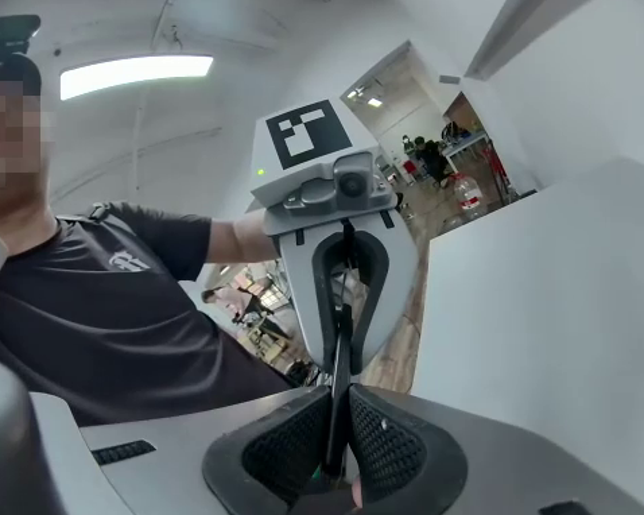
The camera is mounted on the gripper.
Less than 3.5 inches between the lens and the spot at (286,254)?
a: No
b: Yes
a
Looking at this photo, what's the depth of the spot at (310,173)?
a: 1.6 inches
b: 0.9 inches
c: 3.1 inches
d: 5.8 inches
d
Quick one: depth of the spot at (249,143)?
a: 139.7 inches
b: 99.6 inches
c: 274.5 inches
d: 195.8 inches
b
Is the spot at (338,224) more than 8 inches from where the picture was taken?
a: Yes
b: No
b
